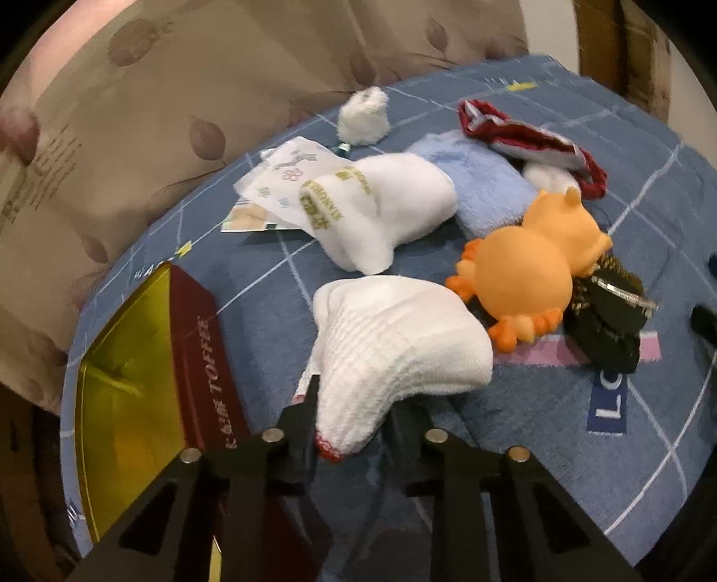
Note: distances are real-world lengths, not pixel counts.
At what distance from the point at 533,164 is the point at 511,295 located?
10.6cm

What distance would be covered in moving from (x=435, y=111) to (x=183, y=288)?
324 mm

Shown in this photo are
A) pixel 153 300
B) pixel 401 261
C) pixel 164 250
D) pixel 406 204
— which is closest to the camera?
pixel 406 204

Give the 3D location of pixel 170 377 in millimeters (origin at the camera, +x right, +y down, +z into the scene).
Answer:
(-146, 54, 180)

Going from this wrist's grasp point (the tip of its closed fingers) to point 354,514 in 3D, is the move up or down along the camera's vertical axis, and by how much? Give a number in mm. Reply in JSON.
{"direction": "down", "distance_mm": 57}

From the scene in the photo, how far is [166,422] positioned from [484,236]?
245mm

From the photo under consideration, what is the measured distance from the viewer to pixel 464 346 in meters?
0.087

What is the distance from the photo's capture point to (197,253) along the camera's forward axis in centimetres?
25.1

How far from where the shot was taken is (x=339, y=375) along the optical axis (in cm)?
8.8

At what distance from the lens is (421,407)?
0.089 meters

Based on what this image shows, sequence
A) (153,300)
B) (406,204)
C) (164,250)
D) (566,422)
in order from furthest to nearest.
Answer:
(164,250) > (153,300) > (406,204) > (566,422)

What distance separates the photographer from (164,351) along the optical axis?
19.5 cm

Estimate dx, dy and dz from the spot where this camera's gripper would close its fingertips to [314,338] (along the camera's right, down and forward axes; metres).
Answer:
(-0.021, -0.018, 0.021)

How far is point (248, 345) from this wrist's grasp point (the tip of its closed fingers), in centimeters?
7.7

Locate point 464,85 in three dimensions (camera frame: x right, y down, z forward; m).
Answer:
(0.167, -0.339, 0.288)

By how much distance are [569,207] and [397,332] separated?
94 mm

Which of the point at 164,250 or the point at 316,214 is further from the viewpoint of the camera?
the point at 164,250

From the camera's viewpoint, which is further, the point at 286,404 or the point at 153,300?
the point at 153,300

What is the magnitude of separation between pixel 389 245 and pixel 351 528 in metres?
0.141

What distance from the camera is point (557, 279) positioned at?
0.086 m

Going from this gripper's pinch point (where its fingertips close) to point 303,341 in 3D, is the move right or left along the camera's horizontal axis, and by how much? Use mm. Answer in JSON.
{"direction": "left", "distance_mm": 28}

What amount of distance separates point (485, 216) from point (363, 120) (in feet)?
0.588

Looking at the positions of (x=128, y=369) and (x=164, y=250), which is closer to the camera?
(x=128, y=369)

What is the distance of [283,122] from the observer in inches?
13.54

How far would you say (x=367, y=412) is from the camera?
0.084 metres

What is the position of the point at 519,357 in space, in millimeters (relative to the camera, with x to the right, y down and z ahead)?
(78, 23, 112)

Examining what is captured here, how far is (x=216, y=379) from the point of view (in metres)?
0.142
